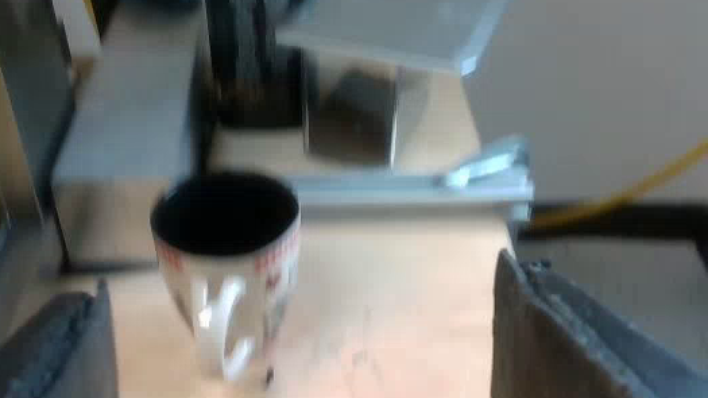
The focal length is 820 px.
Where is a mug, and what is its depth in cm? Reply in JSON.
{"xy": [225, 262], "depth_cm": 41.6}
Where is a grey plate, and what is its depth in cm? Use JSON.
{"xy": [398, 12], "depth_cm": 58.7}
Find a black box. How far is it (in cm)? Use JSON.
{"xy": [256, 6], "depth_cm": 60.3}
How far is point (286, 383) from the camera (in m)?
0.476
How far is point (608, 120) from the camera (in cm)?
134.5
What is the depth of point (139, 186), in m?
0.507
